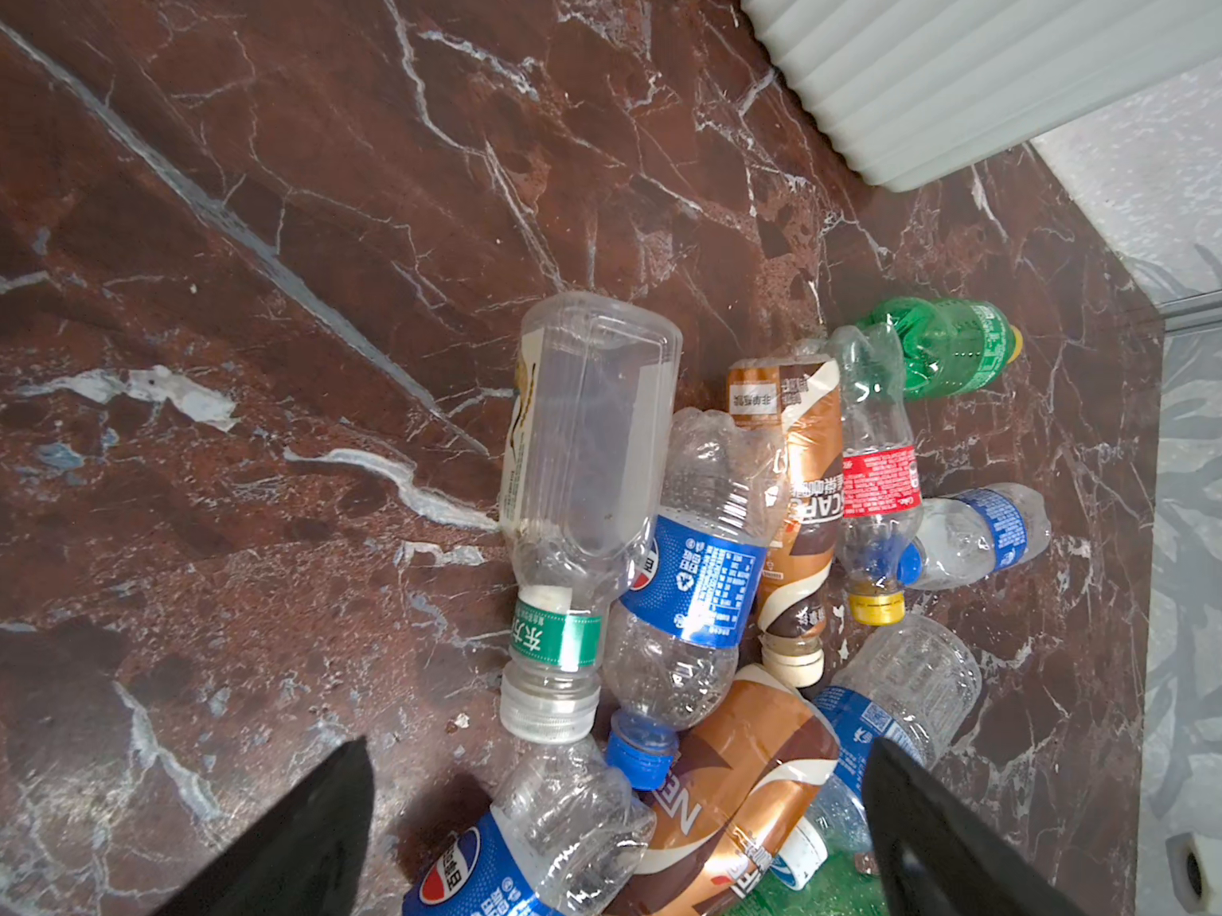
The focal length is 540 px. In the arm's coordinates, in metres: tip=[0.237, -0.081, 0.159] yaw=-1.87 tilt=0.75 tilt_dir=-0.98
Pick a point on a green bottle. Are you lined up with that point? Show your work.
Green bottle: pixel (962, 341)
Spot straight below the gripper: (427, 630)
Gap right in the picture: about 0.298 m
Gap up in the picture: about 0.144 m
Picture right, in the arm's axes = (cos(yaw), sin(yaw)) = (cos(-1.87), sin(-1.87)) = (-0.295, -0.956)
Picture up, in the arm's axes = (-sin(yaw), cos(yaw)) = (0.956, -0.295)
Move = gap right * picture right + gap up * picture up = 0.298 * (-0.295, -0.956) + 0.144 * (0.956, -0.295) = (0.050, -0.327) m
New position = tip + move = (0.237, -0.081) + (0.050, -0.327) = (0.287, -0.408) m
Distance to move = sqrt(0.050^2 + (-0.327)^2) = 0.331 m
Lined up (within 0.02 m)? 0.331 >= 0.02, so no
